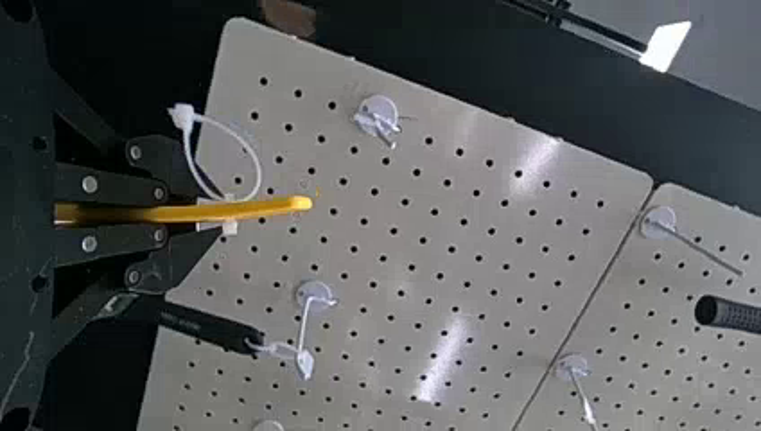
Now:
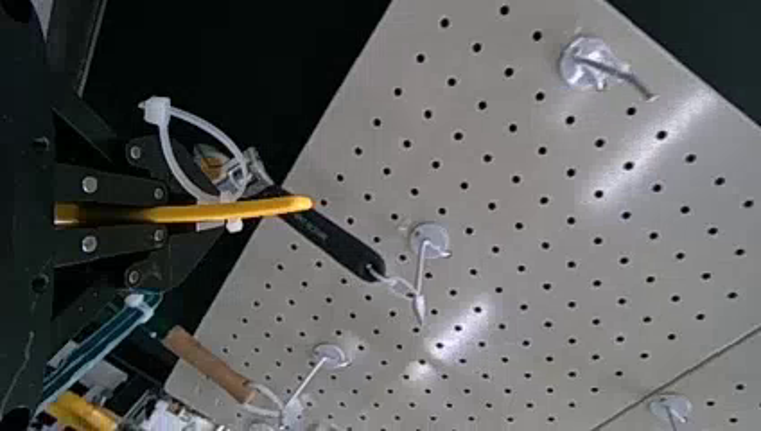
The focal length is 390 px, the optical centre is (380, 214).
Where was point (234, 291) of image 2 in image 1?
[156, 403]
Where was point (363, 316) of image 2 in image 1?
[285, 383]
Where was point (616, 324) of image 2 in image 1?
[498, 313]
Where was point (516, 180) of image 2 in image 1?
[364, 222]
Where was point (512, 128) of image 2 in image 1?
[342, 182]
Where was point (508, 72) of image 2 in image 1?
[321, 139]
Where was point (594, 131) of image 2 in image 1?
[409, 165]
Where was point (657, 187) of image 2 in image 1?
[477, 192]
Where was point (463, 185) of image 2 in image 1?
[323, 239]
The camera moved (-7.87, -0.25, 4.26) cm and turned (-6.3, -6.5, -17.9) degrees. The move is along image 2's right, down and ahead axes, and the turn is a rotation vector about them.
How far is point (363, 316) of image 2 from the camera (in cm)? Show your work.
In image 1: (285, 383)
Lens distortion: small
With the camera's turn undone = (285, 383) rotated by (6.3, 6.5, 17.9) degrees = (295, 303)
Shift in x = 295 - 363 = -68 px
Pixels from centre = 295 - 380 = -85 px
Depth = (focal length * move right - pixels from centre * move ahead) / shift = (390 * (-7.87) - (-85) * 4.26) / (-68) = (-3069.3 - (-362.1)) / (-68) = -2707.2 / (-68) = 39.8 cm
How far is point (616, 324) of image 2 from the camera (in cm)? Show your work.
In image 1: (498, 313)
Lens distortion: small
With the camera's turn undone = (498, 313) rotated by (6.3, 6.5, 17.9) degrees = (513, 310)
Shift in x = 513 - 616 = -103 px
Pixels from centre = 513 - 380 = 133 px
Depth = (focal length * move right - pixels from centre * move ahead) / shift = (390 * (-7.87) - 133 * 4.26) / (-103) = (-3069.3 - 566.58) / (-103) = -3635.88 / (-103) = 35.3 cm
